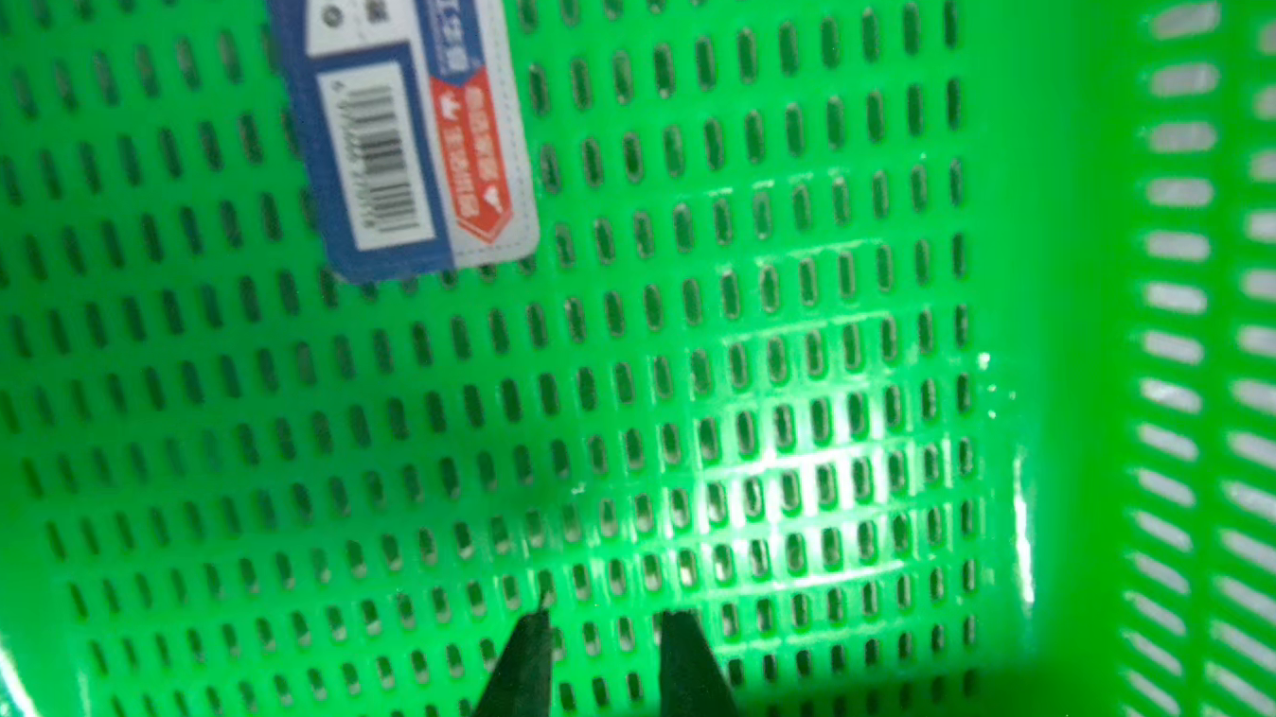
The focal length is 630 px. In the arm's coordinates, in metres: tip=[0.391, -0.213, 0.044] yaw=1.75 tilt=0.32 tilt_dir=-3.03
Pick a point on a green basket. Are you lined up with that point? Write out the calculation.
Green basket: pixel (1009, 356)
Spot straight below the gripper: (613, 540)
Gap right in the picture ≈ 0.074 m
Gap up in the picture ≈ 0.034 m
Picture right, in the arm's axes = (cos(yaw), sin(yaw)) = (cos(1.75), sin(1.75)) = (-0.178, 0.984)
Picture up, in the arm's axes = (-sin(yaw), cos(yaw)) = (-0.984, -0.178)
Move = gap right × picture right + gap up × picture up = 0.074 × (-0.178, 0.984) + 0.034 × (-0.984, -0.178) = (-0.047, 0.067) m
Goal = tip + move = (0.391, -0.213) + (-0.047, 0.067) = (0.344, -0.146) m
Length of the move = √((-0.047)² + 0.067²) = 0.082 m
Lined up (within 0.02 m)? 0.082 ≥ 0.02, so no
